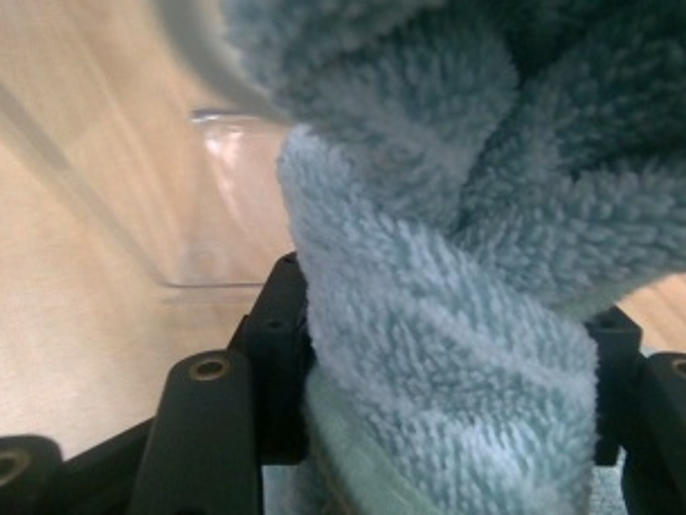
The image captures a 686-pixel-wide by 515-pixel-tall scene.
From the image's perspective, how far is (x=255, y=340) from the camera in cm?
7.6

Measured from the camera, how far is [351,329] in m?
0.065

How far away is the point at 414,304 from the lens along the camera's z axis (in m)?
0.060

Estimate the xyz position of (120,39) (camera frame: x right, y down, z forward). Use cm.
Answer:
(-9.5, -9.4, 21.5)

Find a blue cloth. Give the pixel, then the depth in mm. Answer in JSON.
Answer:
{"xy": [529, 190], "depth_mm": 57}

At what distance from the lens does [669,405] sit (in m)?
0.060

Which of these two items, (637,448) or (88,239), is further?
(88,239)

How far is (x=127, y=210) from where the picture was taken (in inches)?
7.09

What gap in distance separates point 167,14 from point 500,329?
222 mm

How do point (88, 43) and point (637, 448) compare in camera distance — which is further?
point (88, 43)

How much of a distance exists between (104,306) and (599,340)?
0.150 metres

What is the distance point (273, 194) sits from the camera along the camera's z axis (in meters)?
0.182

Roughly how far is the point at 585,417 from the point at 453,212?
0.034 meters

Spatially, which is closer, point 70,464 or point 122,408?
point 70,464

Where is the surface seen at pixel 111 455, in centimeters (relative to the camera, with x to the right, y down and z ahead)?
(-2.9, 2.5, 6.3)

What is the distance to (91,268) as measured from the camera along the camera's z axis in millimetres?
171

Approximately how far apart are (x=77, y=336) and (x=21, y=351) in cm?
1.7

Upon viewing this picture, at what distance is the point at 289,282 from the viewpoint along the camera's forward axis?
0.090 m
